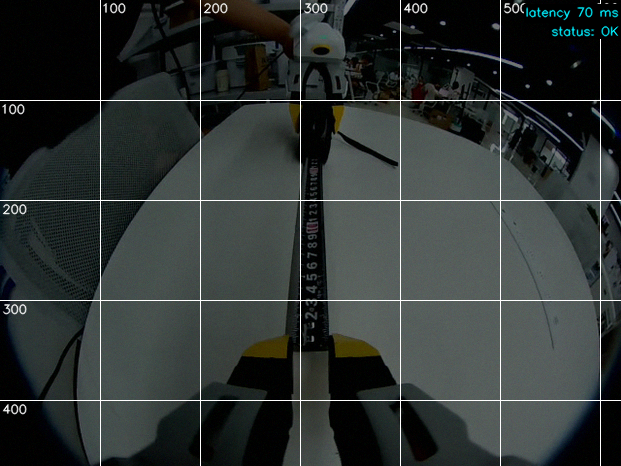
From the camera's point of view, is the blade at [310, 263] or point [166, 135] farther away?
point [166, 135]
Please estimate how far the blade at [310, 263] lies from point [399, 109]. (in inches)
190.6
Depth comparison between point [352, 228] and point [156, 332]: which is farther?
point [352, 228]
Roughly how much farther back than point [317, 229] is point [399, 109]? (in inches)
134.7
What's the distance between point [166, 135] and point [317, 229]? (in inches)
13.6
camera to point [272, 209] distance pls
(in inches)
8.5
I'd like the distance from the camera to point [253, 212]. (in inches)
8.3
